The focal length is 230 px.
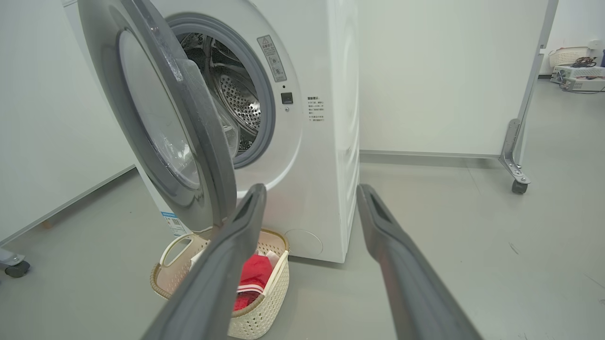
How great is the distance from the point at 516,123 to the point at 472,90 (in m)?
0.210

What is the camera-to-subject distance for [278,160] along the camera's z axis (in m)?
0.534

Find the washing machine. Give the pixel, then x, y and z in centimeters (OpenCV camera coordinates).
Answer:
(326,141), at (4.9, -9.2, 46.1)

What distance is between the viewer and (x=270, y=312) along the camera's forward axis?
507 mm

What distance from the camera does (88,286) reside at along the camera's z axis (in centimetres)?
69.3

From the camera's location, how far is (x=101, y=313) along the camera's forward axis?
0.601 m

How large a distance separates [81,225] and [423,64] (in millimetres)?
1573

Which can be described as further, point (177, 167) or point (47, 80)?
point (47, 80)

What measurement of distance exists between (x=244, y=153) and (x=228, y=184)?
0.834 feet

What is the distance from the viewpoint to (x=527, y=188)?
2.657ft

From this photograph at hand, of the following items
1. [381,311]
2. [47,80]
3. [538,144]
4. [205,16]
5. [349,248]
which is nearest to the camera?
[205,16]

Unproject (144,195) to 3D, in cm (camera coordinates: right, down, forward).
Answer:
(-80.6, 3.8, 117.6)

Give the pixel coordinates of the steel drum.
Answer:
[236, 101]

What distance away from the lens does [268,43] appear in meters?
0.401

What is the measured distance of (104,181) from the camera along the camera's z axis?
111.3 cm

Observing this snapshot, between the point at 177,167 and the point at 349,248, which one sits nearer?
the point at 177,167

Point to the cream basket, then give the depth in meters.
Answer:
(264, 301), 0.462 meters

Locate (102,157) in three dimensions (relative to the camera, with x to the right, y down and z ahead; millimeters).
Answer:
(-964, -149, 1098)

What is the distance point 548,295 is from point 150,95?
103.1 cm

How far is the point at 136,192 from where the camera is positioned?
1.206 m
